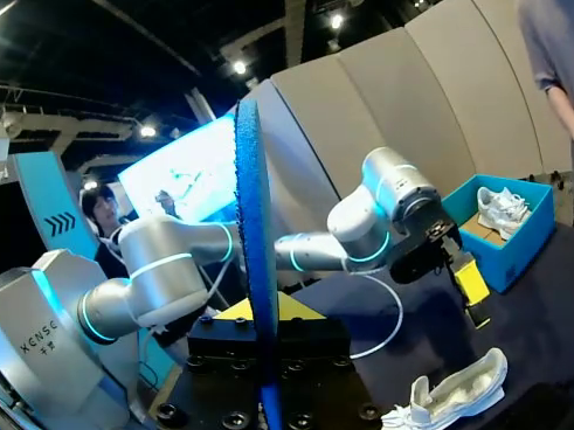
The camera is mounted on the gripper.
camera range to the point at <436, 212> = 12.2 inches
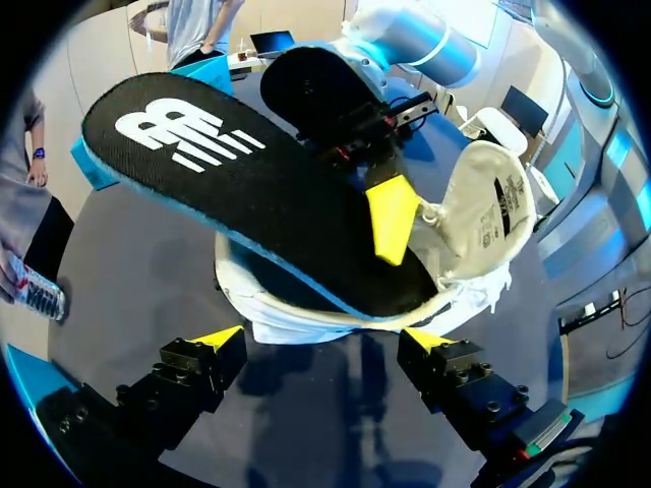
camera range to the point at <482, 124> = 34.0 inches
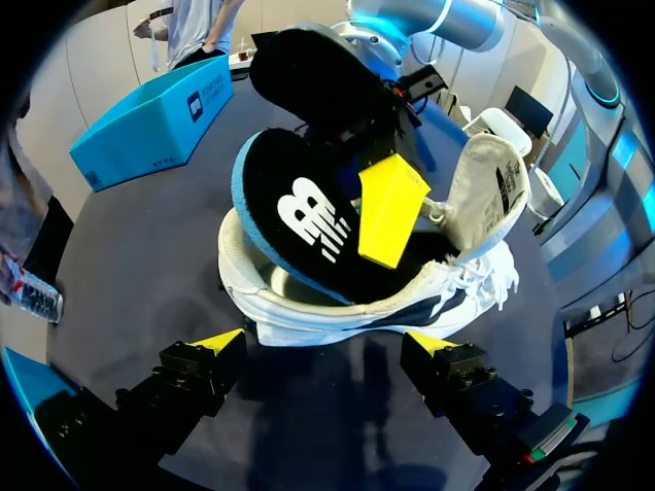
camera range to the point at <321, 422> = 5.6 inches
